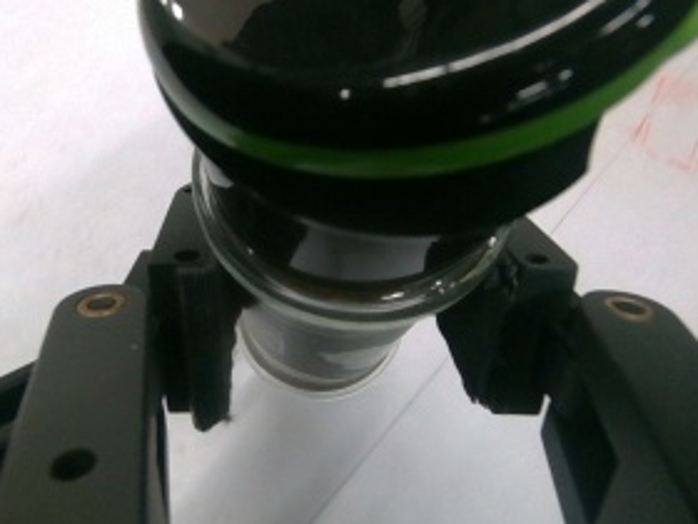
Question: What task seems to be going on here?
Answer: The gripper seems to be grasping a clear container to hold or move it.

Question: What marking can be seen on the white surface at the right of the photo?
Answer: There are faint red lines drawn on the white surface.

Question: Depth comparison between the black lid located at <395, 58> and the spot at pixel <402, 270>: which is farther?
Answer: the spot at pixel <402, 270>

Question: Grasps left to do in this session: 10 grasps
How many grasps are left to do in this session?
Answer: There are 10 grasps left to do in this session.

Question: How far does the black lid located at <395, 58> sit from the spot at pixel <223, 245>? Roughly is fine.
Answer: 4 cm

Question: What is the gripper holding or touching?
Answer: A clear glass container

